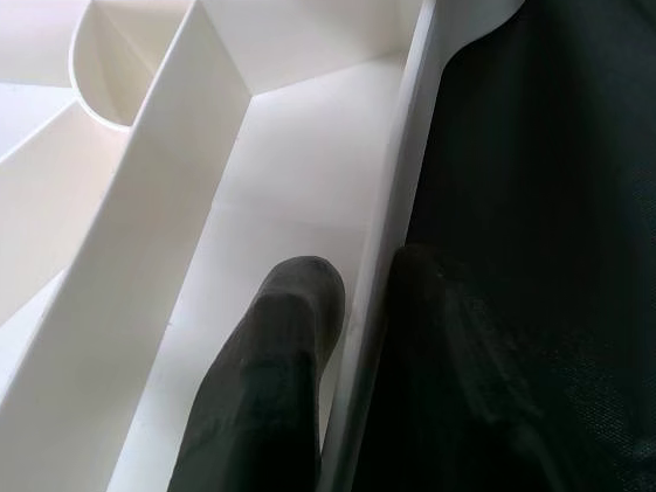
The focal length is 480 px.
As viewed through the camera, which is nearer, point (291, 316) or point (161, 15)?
point (291, 316)

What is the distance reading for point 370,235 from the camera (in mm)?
83

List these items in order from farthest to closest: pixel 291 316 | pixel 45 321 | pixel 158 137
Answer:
1. pixel 158 137
2. pixel 45 321
3. pixel 291 316

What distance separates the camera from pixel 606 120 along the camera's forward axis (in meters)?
0.115

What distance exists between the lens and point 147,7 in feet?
0.452

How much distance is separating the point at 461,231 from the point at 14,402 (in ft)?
0.315

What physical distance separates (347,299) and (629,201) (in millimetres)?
65

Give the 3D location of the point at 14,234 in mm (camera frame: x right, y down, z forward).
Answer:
(-87, -3, 130)

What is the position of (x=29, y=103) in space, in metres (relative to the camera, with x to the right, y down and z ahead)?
(-0.110, -0.053, 0.171)

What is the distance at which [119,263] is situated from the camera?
110 millimetres

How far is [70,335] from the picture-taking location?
0.098 meters

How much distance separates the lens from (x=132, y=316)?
4.57 inches

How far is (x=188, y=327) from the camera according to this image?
0.406ft

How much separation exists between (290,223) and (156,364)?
0.051m

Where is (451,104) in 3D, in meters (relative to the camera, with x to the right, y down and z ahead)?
(0.033, -0.038, 0.127)

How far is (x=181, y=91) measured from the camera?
13.0 centimetres

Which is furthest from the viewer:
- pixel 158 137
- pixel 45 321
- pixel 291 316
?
pixel 158 137

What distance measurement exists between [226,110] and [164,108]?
1.07 inches

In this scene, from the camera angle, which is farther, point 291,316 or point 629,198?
point 629,198

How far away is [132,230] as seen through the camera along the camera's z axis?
11.4 centimetres

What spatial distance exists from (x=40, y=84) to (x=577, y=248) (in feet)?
0.613

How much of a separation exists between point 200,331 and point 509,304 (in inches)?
2.62

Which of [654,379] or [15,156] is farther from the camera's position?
[15,156]
